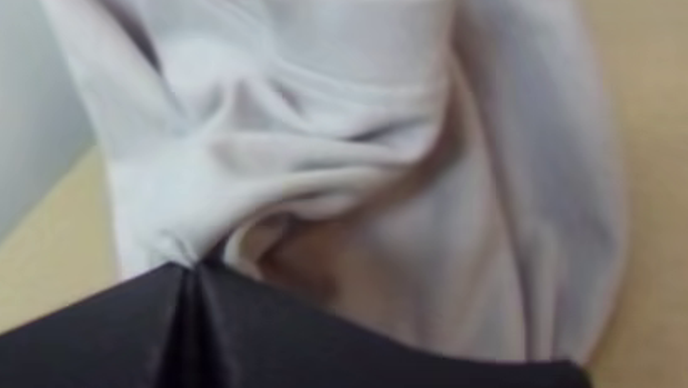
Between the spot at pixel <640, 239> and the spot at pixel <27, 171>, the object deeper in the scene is the spot at pixel <27, 171>.
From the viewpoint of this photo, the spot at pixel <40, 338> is 0.055 metres away.
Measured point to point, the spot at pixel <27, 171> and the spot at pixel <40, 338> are 0.575 metres apart.
